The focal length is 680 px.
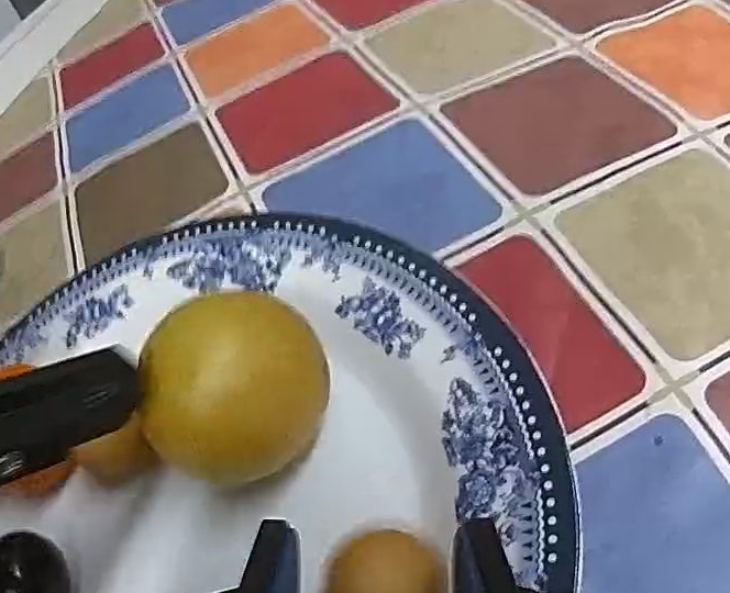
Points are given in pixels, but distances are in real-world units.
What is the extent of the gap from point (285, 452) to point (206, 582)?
0.138 feet

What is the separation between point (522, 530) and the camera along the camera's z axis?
0.467 feet

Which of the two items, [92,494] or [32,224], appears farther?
[32,224]

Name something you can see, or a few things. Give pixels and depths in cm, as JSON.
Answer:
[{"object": "large yellow pear", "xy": [240, 388], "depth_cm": 15.4}, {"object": "dark plum", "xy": [25, 579], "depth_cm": 15.5}, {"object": "blue-and-white plate", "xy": [476, 371], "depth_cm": 17.1}]

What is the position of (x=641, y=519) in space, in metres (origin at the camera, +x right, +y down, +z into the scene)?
(0.067, 0.053, 0.149)

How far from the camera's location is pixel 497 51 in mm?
277

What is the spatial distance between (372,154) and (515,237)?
7.1 centimetres

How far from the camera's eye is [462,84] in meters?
0.27

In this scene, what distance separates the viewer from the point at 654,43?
0.848ft

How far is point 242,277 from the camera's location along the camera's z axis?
0.22m

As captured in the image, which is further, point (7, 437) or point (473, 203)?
point (473, 203)

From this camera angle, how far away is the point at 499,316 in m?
0.18

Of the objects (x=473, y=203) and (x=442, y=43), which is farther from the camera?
(x=442, y=43)

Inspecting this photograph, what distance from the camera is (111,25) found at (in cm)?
41.8

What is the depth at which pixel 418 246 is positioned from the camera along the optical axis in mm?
219

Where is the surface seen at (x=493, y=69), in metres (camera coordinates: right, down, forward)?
(0.053, -0.096, 0.270)

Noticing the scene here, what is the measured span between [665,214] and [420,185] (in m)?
0.09

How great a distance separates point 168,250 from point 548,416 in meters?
0.14
